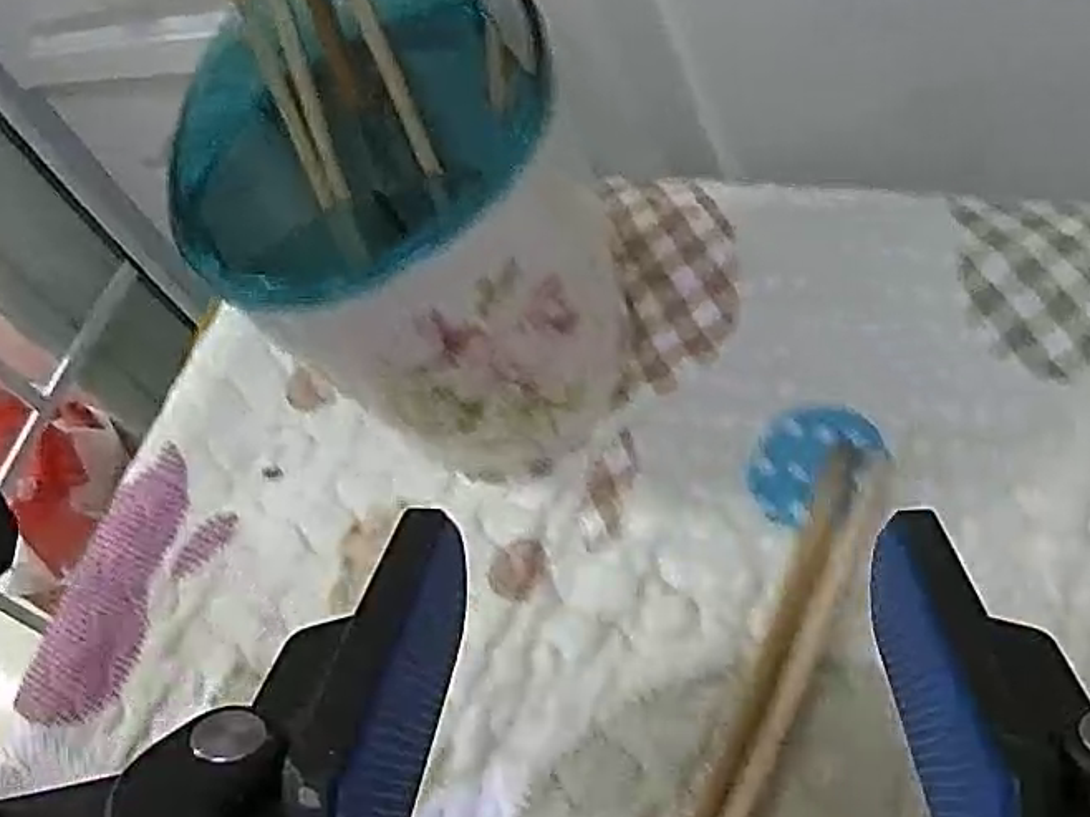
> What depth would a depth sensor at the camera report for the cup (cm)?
25.6cm, roughly.
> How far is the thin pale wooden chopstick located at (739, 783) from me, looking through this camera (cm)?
About 24.6cm.
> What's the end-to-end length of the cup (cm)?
Around 16.2cm, longest side.
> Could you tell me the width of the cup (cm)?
It's about 10.4cm across.
